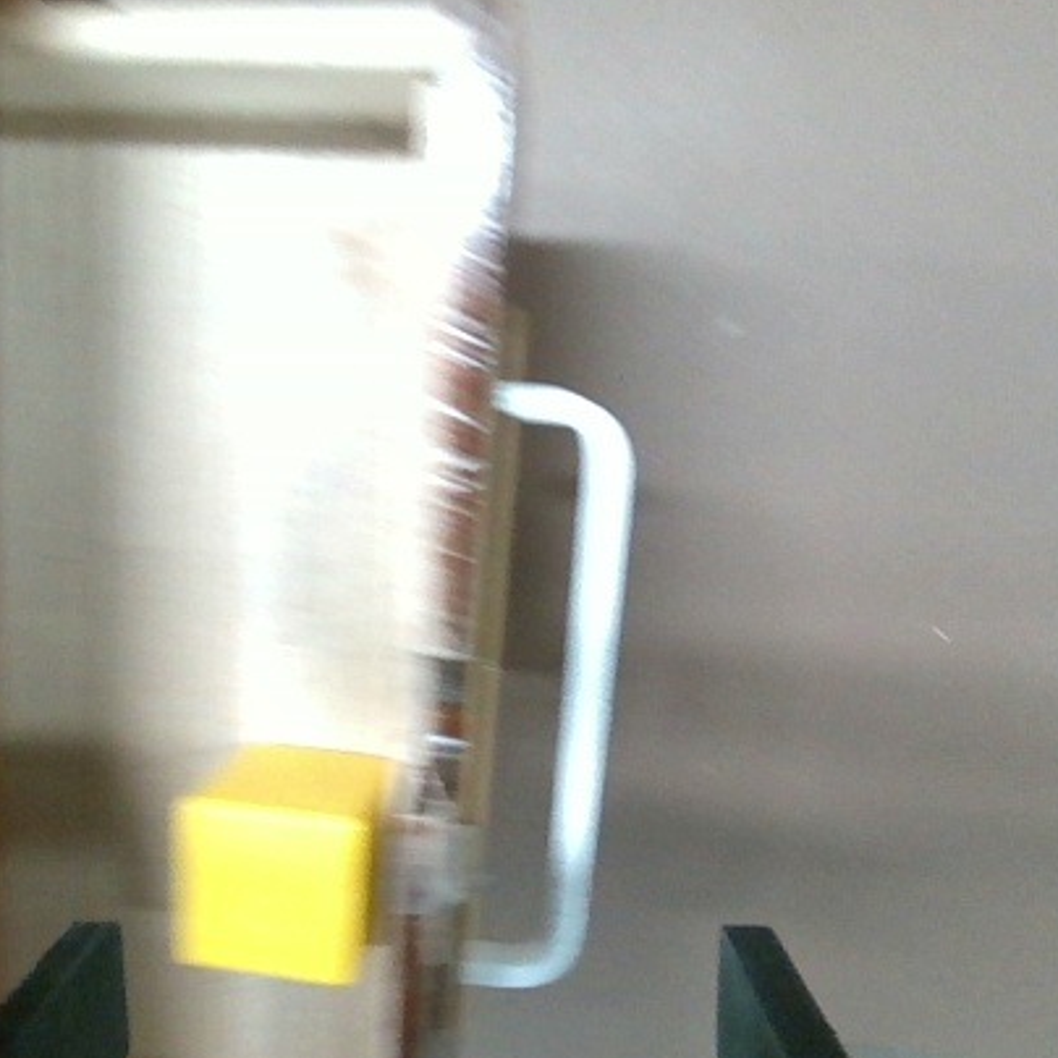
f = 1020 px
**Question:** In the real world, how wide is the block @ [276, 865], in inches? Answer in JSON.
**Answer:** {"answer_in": 2.2}

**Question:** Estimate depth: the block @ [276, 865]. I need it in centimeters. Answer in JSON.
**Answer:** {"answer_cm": 27.1}

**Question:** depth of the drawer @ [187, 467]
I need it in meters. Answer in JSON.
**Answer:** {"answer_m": 0.297}

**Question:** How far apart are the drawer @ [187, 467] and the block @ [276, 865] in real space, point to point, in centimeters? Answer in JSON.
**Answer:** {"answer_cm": 11.7}

